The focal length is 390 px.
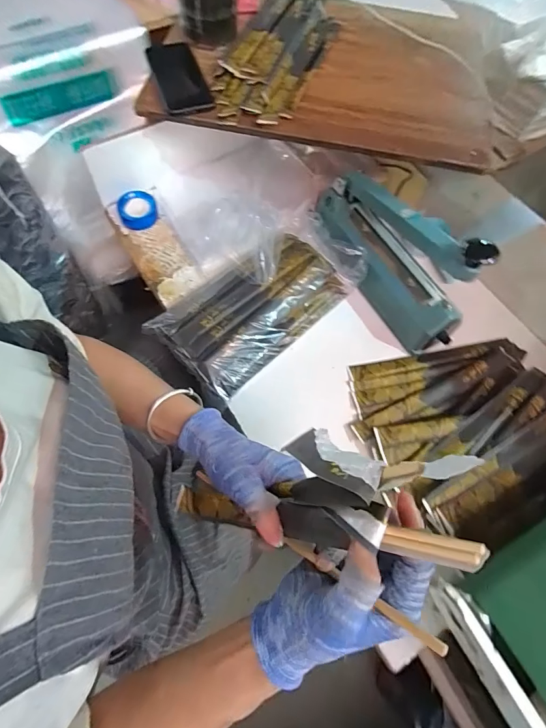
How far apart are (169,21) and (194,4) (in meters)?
0.579

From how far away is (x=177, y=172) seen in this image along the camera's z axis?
2.362 feet

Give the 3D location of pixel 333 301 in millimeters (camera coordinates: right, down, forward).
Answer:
(95, -101, 626)

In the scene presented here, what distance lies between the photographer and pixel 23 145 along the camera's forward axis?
97.7cm

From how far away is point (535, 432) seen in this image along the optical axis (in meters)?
0.524

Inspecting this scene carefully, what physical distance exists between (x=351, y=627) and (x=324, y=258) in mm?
512

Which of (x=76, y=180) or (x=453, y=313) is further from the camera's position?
(x=76, y=180)

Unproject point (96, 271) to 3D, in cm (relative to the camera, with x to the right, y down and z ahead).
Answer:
(-38.8, -20.3, 84.4)

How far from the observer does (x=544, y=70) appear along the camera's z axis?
122.0 cm

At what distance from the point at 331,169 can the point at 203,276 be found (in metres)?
0.344

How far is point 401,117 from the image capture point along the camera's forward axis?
61.3cm

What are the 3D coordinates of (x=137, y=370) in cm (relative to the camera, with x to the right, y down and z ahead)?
(-13.8, 0.7, 39.3)

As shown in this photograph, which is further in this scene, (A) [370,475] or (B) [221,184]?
(B) [221,184]

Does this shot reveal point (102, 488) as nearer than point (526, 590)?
Yes

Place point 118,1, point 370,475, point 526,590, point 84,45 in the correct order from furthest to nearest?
point 118,1, point 84,45, point 526,590, point 370,475

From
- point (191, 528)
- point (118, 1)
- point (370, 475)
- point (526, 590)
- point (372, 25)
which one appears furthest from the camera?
point (118, 1)

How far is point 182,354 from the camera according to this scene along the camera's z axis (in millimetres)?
563

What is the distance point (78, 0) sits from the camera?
3.442 ft

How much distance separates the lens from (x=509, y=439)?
0.520 m

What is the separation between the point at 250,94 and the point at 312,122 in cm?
10.4

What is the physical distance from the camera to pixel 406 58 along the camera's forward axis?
0.683 metres

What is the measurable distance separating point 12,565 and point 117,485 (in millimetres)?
79

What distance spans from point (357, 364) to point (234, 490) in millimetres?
367
